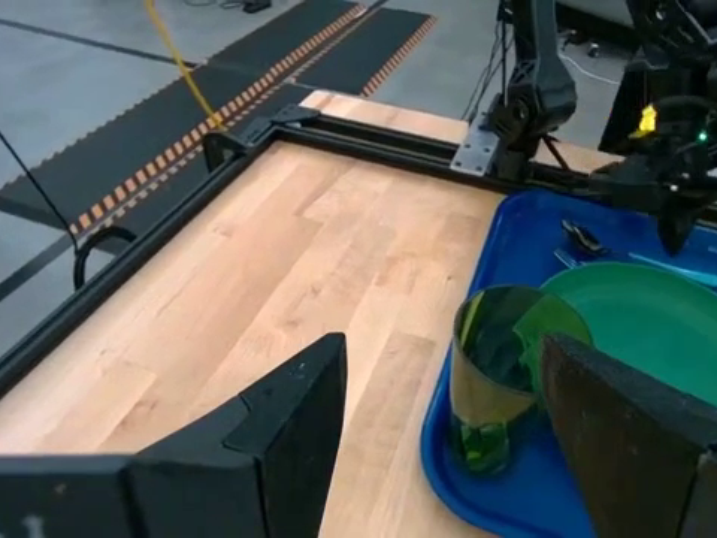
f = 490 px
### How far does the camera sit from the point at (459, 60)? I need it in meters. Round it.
Estimated at 3.03 m.

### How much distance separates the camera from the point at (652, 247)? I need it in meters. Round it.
0.59 m from the camera.

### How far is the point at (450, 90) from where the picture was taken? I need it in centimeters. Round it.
273 cm from the camera.

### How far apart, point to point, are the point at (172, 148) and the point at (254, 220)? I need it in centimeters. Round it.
Roughly 189 cm in a straight line.

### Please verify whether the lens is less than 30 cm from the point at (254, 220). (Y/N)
N.

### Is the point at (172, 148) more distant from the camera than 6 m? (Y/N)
N.

